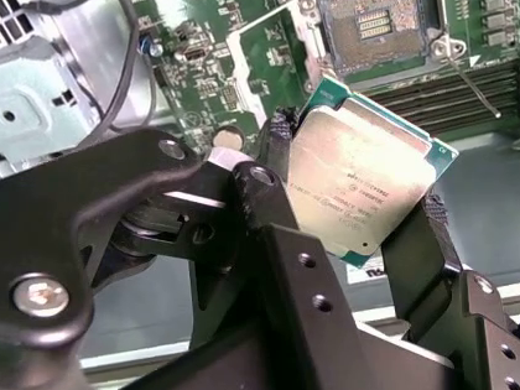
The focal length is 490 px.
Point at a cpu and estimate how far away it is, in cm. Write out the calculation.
Position in the image: (354, 181)
Opposite edges: (297, 127), (407, 213)
Size in the image = √((407 - 297)² + (213 - 127)²) = 140 px
True size ≈ 4.3 cm
Depth = focal length · true size / size in the image = 490 · 4.3 / 140 = 15.1 cm
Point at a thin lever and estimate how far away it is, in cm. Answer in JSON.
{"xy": [482, 97], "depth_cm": 31.6}
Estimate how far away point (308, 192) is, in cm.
14.9
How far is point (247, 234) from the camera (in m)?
0.10
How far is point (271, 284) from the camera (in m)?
0.08
